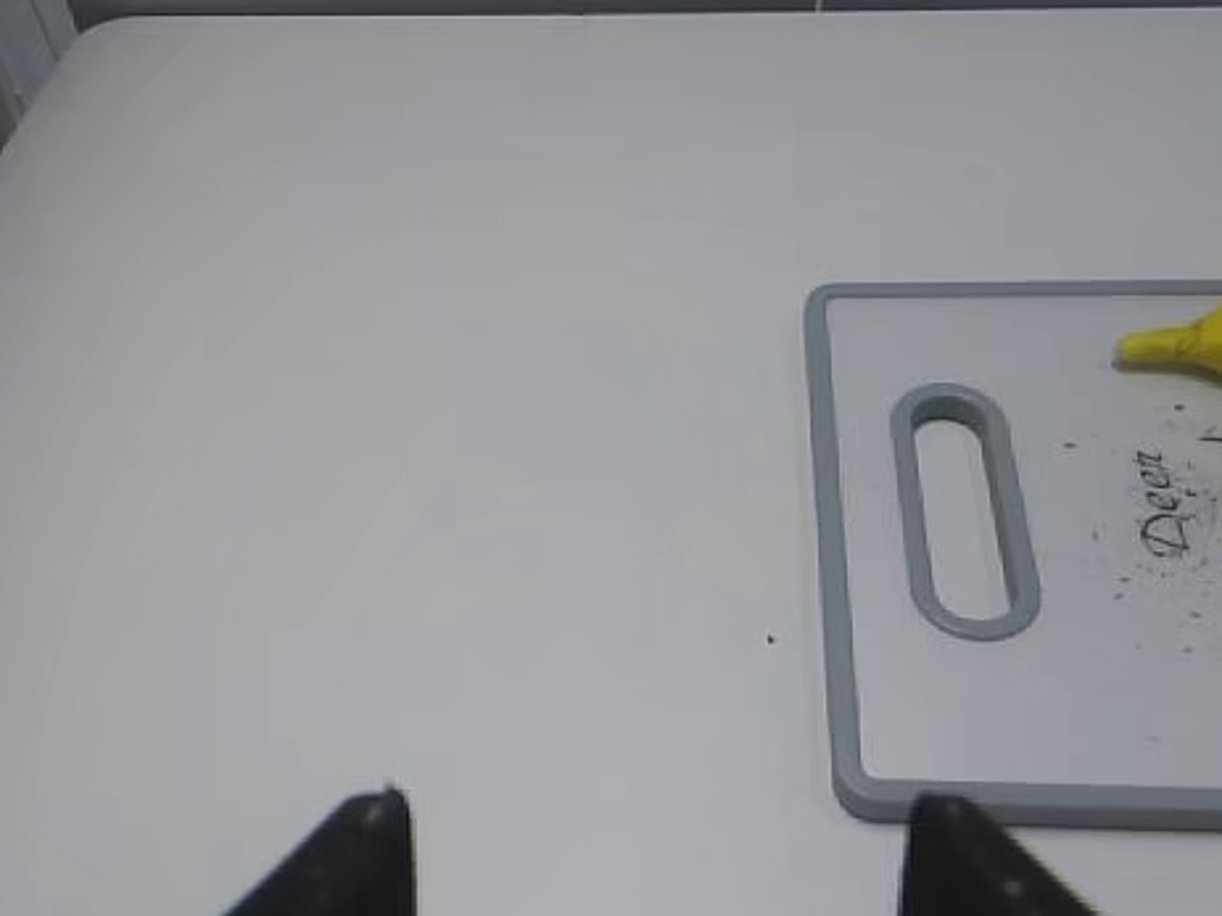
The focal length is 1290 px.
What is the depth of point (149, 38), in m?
0.66
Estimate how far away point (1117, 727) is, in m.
0.38
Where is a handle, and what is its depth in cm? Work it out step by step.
Pixel: (956, 402)
Endpoints: (903, 523), (1022, 500)
Apparent size = √((1022 - 903)² + (523 - 500)²) = 121 px
Real size ≈ 4.0 cm
Distance = focal length × real size / apparent size = 1290 × 4.0 / 121 = 42.6 cm
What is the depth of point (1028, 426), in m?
0.46
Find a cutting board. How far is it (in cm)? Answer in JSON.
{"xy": [1091, 626], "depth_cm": 40.0}
